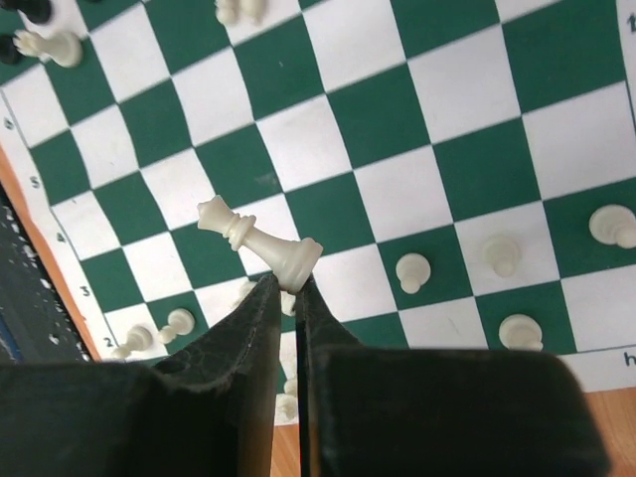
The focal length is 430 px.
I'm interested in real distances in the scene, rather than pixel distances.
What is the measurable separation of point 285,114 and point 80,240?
15.5 cm

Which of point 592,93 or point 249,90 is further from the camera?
point 249,90

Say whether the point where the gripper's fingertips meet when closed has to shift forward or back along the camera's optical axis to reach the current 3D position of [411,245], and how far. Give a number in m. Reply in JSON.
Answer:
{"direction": "forward", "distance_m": 0.055}

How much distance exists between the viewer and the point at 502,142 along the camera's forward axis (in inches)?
7.11

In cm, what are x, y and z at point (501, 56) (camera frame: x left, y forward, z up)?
(-7.3, 17.1, 7.3)

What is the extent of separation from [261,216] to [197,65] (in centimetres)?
8.1

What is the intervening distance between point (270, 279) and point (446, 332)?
0.370 feet

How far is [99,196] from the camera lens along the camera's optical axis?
0.800 ft

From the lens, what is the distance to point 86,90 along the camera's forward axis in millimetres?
227

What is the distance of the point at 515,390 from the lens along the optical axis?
0.107ft

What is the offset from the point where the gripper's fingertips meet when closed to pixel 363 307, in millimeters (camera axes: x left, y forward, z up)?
(-33, 71, -18)

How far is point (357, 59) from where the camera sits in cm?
18.6

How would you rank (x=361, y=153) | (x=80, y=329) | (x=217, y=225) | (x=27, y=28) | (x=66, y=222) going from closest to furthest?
(x=217, y=225), (x=361, y=153), (x=27, y=28), (x=66, y=222), (x=80, y=329)

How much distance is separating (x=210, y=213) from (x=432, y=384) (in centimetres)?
13.0

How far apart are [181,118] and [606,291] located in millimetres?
215

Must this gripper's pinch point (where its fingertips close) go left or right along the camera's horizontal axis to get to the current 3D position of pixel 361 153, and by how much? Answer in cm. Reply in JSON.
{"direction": "right", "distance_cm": 3.0}

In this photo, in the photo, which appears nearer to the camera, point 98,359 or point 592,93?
point 592,93

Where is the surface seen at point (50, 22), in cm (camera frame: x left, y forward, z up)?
(14.3, 22.1, 11.6)

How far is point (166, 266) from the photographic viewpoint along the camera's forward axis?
0.247 meters

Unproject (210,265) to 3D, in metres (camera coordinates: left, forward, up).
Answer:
(0.061, 0.238, -0.015)

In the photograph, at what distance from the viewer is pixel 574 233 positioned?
0.183m

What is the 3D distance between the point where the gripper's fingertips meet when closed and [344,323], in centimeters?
8.4

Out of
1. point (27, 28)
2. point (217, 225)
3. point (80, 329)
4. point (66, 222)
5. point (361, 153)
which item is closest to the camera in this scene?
point (217, 225)

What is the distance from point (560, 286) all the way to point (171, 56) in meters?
0.213

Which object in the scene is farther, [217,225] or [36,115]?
[36,115]

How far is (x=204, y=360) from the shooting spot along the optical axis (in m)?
0.077

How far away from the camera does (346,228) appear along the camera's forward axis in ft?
0.689
